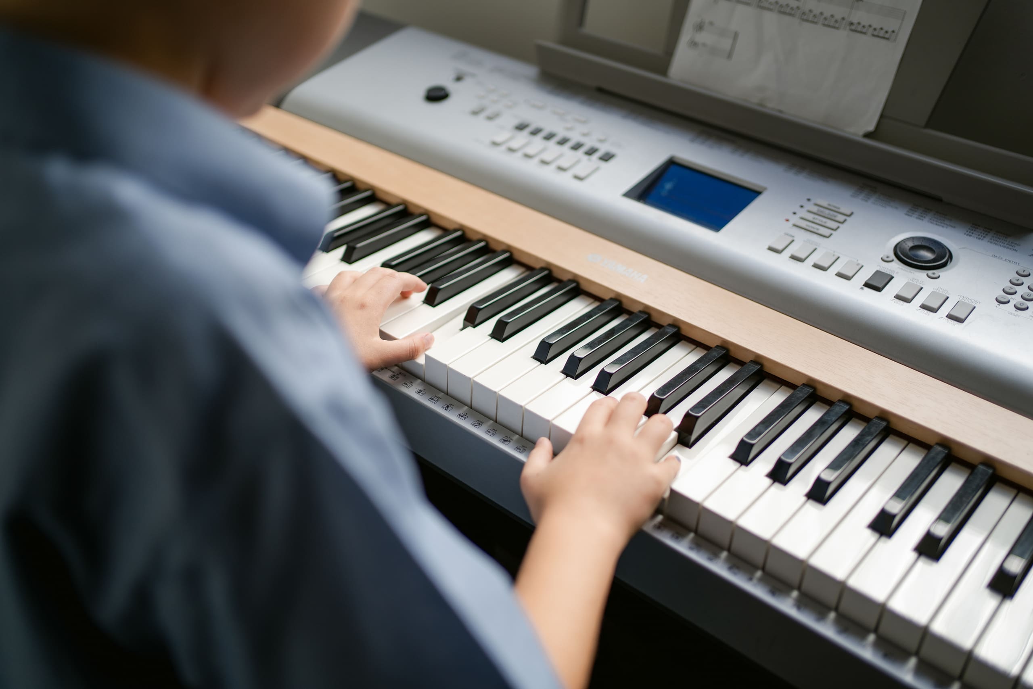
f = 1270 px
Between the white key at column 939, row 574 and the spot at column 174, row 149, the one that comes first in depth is the spot at column 174, row 149.
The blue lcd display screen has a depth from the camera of 36 inches.
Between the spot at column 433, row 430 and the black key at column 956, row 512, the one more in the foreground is the black key at column 956, row 512.
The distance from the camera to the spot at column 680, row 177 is 36 inches.
